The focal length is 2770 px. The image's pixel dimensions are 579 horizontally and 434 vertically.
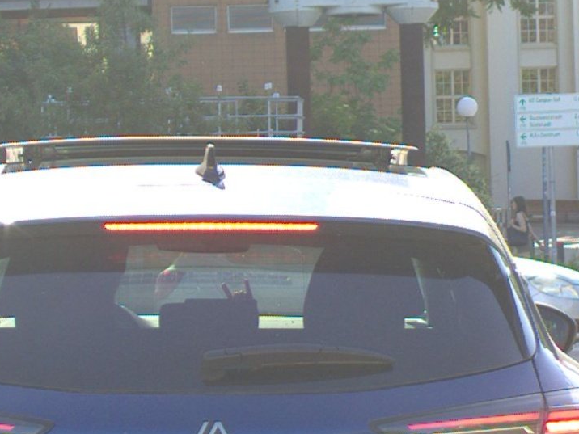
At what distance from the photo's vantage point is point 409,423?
197 inches

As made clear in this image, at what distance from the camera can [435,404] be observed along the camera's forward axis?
496 cm

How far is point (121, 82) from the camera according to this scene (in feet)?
135

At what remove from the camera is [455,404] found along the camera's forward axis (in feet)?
16.3

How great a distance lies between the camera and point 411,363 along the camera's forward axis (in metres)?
5.08

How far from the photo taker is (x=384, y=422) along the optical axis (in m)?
4.91

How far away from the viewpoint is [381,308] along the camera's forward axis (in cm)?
494

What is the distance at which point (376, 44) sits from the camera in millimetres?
68302

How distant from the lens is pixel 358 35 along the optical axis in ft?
221
